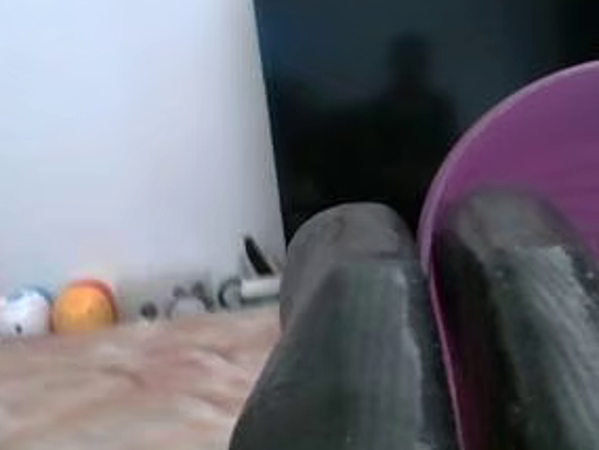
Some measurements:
The distance between the lens and the spot at pixel (236, 366) is 0.728 m.
The distance between the lens and the spot at pixel (461, 150) is 0.097 m.
Along the optical axis, the spot at pixel (593, 194) is offset behind the spot at pixel (347, 213) by 0.024 m.
Of the spot at pixel (164, 396) and the spot at pixel (459, 251), the shallower in depth is the spot at pixel (459, 251).
The distance from the spot at pixel (236, 366) to the spot at pixel (459, 251) is 0.661 m.
Measured point to point, the spot at pixel (164, 396) and the spot at pixel (362, 230) are 0.612 m apart.
The spot at pixel (362, 230) appears at a camera distance of 0.086 m.
